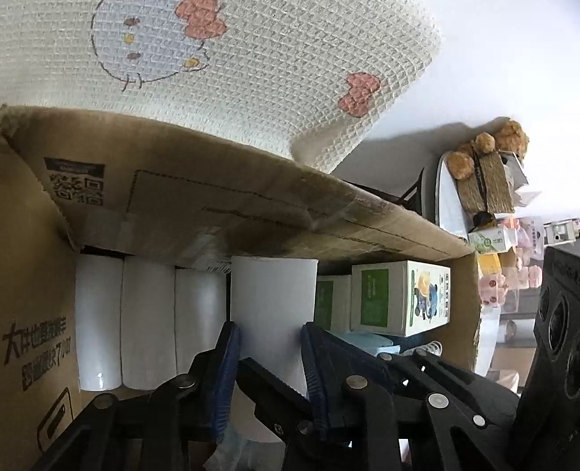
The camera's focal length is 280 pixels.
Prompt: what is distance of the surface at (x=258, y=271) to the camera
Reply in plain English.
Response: The camera is 112 millimetres from the surface at (x=258, y=271).

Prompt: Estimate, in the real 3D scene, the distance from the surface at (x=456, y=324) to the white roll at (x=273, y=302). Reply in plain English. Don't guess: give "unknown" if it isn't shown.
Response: That's roughly 182 millimetres.

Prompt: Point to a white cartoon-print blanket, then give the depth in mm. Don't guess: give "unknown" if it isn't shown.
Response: (x=236, y=53), 186 millimetres

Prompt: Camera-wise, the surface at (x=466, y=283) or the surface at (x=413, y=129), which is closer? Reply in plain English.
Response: The surface at (x=466, y=283), it seems.

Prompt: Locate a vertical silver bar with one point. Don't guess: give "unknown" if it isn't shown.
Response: unknown

